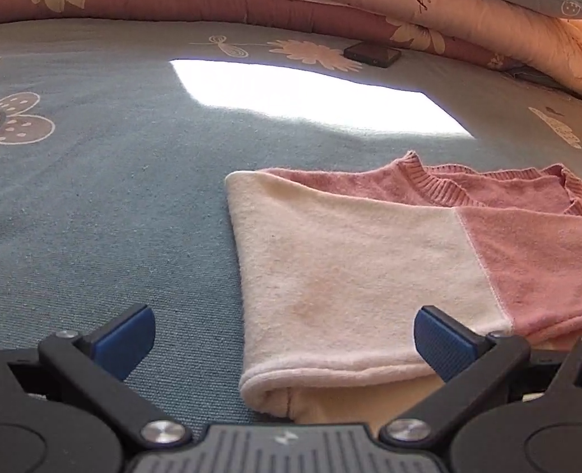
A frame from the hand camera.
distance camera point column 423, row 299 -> I'd estimate 8.9 in.
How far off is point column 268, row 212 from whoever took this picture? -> I'd estimate 9.8 in.
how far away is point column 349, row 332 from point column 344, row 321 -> approx 0.3 in
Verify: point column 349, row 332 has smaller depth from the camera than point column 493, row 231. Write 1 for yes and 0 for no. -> 1
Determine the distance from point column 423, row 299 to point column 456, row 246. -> 2.4 in
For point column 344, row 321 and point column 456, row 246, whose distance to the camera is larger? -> I'd go with point column 456, row 246.
